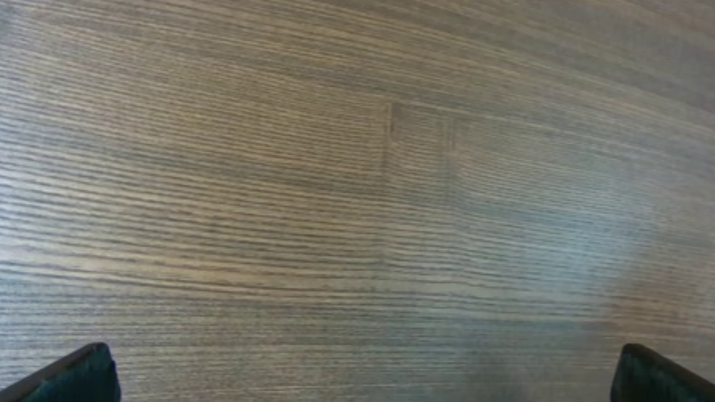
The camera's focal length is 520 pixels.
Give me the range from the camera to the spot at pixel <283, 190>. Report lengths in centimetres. 22.6 centimetres
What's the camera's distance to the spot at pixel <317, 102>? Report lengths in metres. 0.240 metres
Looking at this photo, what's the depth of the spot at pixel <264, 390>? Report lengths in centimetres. 20.8 centimetres
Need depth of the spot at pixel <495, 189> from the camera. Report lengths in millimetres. 270 millimetres
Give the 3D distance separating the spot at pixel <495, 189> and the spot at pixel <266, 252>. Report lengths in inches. 5.0 inches
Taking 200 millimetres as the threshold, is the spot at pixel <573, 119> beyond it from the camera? yes
